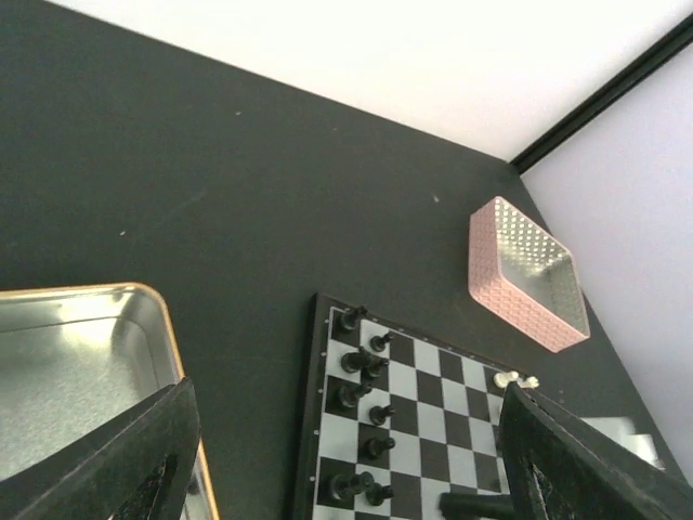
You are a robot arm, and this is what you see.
**Question:** 6.9 inches forward along the gripper axis — would that still leave it short of the board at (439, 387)?
**Answer:** yes

**Question:** 20 inches forward along the gripper axis — would that still leave it short of the black pawn at (379, 414)?
**Answer:** no

**Question:** Relative to the gripper, how far over to the left or right is the board? Give it in inches. Tell me briefly.
**Answer:** About 3.3 inches to the right, I think.

**Question:** Is it a move to the right to line the TCP up with the black pawn at (379, 414)?
**Answer:** yes

**Question:** Self-check: in my camera frame, up or down to aim at the black pawn at (379, 414)? Tell me briefly.
**Answer:** Down, in the image.

